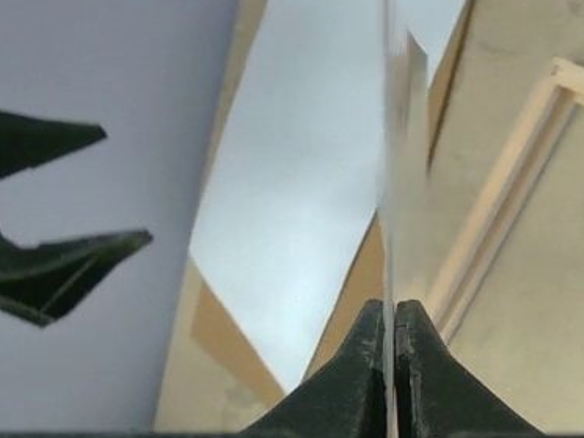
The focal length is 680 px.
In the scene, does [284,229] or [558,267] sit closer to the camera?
[558,267]

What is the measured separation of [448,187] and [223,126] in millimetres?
381

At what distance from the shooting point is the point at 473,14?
492 millimetres

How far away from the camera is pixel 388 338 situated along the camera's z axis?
0.115 m

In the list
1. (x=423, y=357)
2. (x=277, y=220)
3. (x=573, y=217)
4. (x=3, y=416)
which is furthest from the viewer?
(x=3, y=416)

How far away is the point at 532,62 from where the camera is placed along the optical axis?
1.437 ft

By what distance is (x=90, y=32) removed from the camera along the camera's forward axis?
79.5 cm

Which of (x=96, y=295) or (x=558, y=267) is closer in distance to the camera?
(x=558, y=267)

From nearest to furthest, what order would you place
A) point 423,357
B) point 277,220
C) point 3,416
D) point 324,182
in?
point 423,357
point 324,182
point 277,220
point 3,416

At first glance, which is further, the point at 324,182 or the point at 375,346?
the point at 324,182

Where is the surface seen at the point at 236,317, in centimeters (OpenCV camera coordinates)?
(-5.4, 10.2, 71.4)

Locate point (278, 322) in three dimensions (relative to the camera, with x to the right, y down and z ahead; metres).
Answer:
(-0.010, 0.097, 0.644)

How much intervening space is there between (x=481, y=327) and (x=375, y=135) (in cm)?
19.6

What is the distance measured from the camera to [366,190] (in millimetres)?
564

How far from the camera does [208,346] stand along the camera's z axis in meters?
0.757

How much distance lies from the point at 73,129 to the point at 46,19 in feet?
1.150

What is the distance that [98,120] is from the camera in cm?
81.2

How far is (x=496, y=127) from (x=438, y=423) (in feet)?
1.336

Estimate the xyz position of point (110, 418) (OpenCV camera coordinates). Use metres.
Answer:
(-0.217, 0.245, 0.868)

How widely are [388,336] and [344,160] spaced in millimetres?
485

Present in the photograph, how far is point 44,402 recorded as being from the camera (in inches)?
32.58

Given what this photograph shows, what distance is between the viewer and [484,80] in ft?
1.549

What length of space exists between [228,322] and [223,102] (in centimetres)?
26.0
